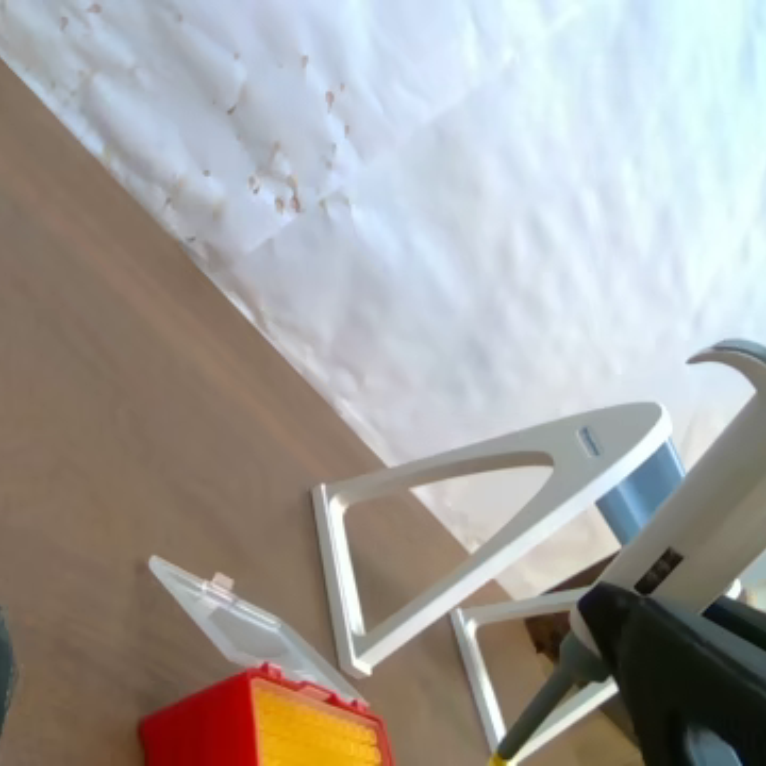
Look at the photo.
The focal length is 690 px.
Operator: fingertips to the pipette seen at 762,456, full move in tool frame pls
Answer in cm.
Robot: 14.7 centimeters right, 5.0 centimeters down and 13.6 centimeters forward
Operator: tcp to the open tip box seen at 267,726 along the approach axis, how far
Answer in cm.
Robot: 11.2 centimeters
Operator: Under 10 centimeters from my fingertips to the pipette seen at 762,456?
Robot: No
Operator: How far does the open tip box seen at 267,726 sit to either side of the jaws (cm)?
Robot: 2.2 centimeters left
